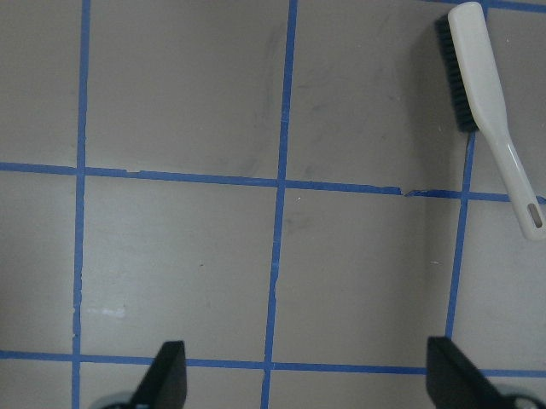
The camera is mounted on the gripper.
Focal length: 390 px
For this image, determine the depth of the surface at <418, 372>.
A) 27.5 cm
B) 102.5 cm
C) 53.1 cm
C)
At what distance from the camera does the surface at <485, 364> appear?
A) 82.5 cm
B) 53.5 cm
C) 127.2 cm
B)
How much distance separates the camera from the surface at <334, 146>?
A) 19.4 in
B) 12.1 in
A)
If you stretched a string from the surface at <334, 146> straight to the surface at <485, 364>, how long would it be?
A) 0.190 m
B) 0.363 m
B)
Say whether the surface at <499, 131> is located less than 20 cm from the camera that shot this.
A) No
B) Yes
A)
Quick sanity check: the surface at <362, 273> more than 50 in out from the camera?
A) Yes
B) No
B)
